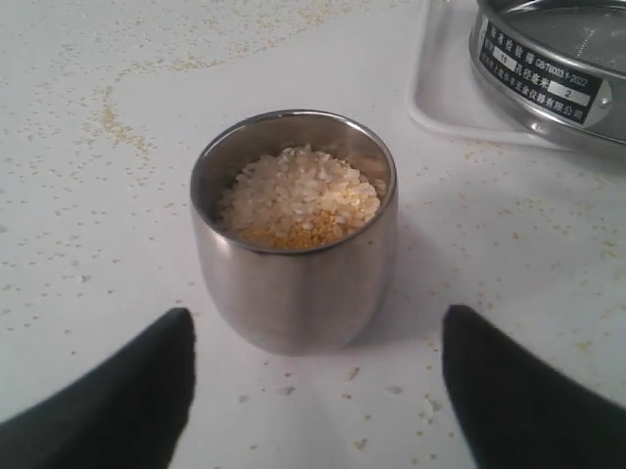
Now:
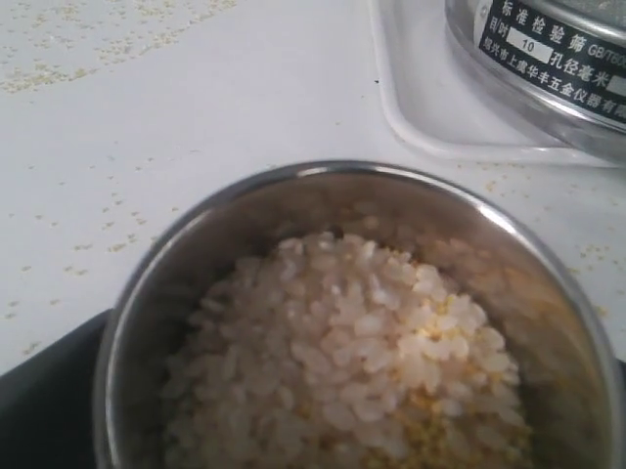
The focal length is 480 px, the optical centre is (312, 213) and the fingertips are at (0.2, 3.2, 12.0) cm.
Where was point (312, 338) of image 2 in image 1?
[285, 185]
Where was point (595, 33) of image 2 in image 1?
[538, 51]
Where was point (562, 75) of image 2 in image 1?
[522, 80]
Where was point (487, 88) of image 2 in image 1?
[484, 90]
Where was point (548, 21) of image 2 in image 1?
[513, 42]
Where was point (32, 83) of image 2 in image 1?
[184, 67]
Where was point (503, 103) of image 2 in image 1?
[493, 101]
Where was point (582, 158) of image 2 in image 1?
[537, 140]
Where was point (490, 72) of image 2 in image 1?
[484, 77]
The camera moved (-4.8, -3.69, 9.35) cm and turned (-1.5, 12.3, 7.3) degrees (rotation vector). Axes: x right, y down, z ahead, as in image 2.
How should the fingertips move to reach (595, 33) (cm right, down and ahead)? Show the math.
Same point in image 1: (538, 51)
Lens distortion: small
Corrected for the turn = (538, 51) rotated by (1.5, -12.3, -7.3) degrees = (403, 29)
Disparity in x = 403 − 595 = -192 px
Pixels from centre = 403 − 312 = 91 px
Depth = (focal length × move right − pixels from centre × move ahead) / disparity = (480 × (-4.8) − 91 × 9.35) / (-192) = (-2304 − 850.85) / (-192) = -3154.85 / (-192) = 16.4 cm
Right of the camera ≈ 9.5 cm
Down from the camera ≈ -6.1 cm
Offset = (right, down, depth) − fingertips = (9.5, -6.1, 16.4) − (0.2, 3.2, 12.0) = (9.3, -9.3, 4.4) cm
Is that point where the fingertips would close? no
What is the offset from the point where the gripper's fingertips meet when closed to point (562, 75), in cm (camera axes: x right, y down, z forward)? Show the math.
Same point in image 1: (522, 80)
Lens distortion: small
Corrected for the turn = (522, 80) rotated by (1.5, -12.3, -7.3) degrees = (392, 57)
Disparity in x = 392 − 562 = -170 px
Pixels from centre = 392 − 312 = 80 px
Depth = (focal length × move right − pixels from centre × move ahead) / disparity = (480 × (-4.8) − 80 × 9.35) / (-170) = (-2304 − 748) / (-170) = -3052 / (-170) = 18.0 cm
Right of the camera = (x − centre x) × depth / focal length = (562 − 312) × 18.0 / 480 = 9.4 cm
Down from the camera = (y − centre y) × depth / focal length = (75 − 213) × 18.0 / 480 = -5.2 cm
Offset = (right, down, depth) − fingertips = (9.4, -5.2, 18.0) − (0.2, 3.2, 12.0) = (9.2, -8.4, 6.0) cm
Is that point where the fingertips would close? no
